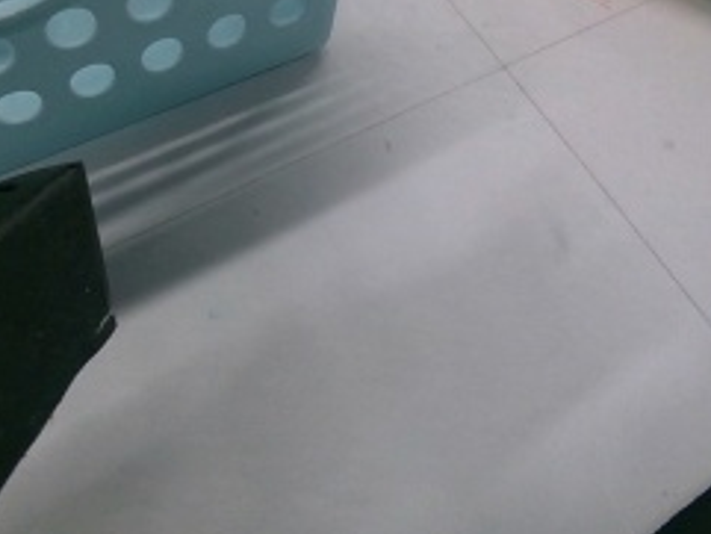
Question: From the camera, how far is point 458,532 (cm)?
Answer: about 12.2 centimetres

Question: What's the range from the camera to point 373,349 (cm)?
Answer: about 13.4 centimetres

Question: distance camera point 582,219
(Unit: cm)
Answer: about 15.2 centimetres

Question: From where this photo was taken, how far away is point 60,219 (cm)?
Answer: about 7.6 centimetres

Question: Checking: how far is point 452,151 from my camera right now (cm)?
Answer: about 15.5 centimetres

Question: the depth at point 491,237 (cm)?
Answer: about 14.7 centimetres

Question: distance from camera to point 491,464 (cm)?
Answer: about 12.7 centimetres

